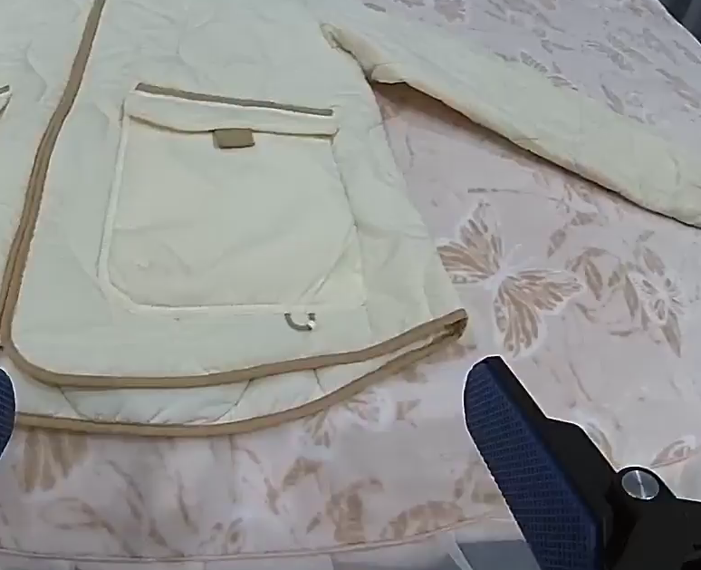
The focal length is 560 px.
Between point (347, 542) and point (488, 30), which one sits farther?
point (488, 30)

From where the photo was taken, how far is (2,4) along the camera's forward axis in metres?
0.446

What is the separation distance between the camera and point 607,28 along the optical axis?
810mm

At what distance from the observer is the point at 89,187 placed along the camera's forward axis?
1.073 ft

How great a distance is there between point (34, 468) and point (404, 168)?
34.3cm

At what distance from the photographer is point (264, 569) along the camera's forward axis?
25.2 cm

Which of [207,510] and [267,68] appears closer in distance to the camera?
[207,510]

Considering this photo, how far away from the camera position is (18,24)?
0.430 meters

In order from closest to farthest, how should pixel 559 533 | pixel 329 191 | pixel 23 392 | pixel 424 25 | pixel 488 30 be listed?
pixel 559 533, pixel 23 392, pixel 329 191, pixel 424 25, pixel 488 30

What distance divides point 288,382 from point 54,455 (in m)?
0.130

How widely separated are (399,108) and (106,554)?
1.403ft

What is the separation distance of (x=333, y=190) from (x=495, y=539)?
24.0 cm

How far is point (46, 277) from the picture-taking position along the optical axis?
11.06 inches

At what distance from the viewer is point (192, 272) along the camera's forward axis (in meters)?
0.305

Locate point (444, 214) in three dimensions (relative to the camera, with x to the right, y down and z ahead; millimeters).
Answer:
(72, -52, 422)

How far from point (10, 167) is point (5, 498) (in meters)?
0.220

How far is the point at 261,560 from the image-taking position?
0.254 m

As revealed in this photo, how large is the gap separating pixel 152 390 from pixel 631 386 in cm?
31.3

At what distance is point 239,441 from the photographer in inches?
11.15

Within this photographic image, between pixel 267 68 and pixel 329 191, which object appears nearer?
pixel 329 191

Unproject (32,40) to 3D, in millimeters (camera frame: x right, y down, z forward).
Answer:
(-289, -224, 421)

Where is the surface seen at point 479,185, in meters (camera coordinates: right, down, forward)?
(0.109, -0.080, 0.454)

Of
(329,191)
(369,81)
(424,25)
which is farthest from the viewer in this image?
(424,25)
